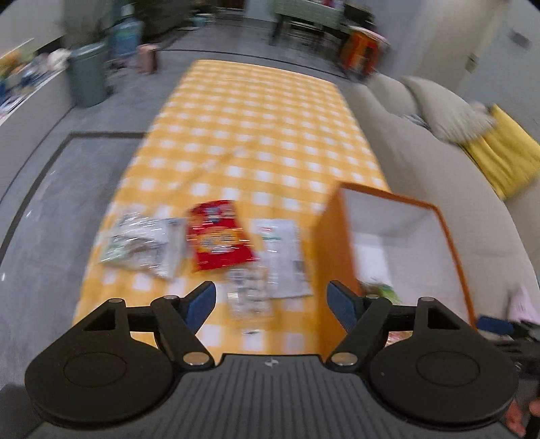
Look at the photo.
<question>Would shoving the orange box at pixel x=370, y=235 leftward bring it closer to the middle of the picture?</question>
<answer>Yes.</answer>
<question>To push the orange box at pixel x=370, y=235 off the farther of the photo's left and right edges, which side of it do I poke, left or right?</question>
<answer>Right.</answer>
